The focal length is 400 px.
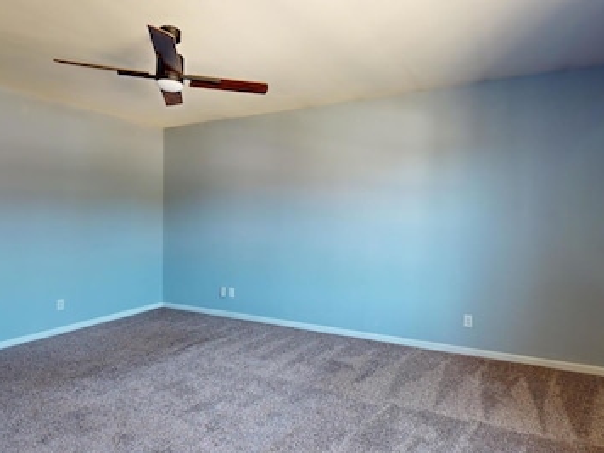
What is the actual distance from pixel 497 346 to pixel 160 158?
4833mm

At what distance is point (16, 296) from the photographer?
4.14 m

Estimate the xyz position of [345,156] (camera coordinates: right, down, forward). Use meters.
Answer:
(0.49, -0.74, 4.34)

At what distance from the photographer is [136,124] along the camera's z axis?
17.7ft

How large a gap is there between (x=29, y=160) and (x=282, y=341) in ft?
10.5

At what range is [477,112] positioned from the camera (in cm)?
367

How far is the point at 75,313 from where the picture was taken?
4.68 metres

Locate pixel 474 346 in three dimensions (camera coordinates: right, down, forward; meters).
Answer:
(1.65, 1.15, 3.62)

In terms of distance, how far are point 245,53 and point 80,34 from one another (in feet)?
3.66

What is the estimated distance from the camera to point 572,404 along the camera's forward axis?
8.41ft

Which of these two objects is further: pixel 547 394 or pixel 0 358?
pixel 0 358

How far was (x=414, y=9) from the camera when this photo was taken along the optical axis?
2.47 m

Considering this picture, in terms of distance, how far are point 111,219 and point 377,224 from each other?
3314mm

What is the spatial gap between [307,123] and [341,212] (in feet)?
3.68

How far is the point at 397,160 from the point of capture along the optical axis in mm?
4022

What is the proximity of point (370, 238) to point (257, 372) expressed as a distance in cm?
180

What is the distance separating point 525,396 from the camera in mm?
2718

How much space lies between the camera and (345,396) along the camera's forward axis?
2.78 m

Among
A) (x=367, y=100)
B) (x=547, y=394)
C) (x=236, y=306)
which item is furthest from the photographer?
(x=236, y=306)

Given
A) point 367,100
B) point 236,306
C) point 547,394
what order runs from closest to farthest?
1. point 547,394
2. point 367,100
3. point 236,306

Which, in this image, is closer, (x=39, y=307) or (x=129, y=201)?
(x=39, y=307)

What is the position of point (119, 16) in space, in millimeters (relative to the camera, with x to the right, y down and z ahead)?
(-1127, -1302, 2629)

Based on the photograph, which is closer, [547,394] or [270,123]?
[547,394]
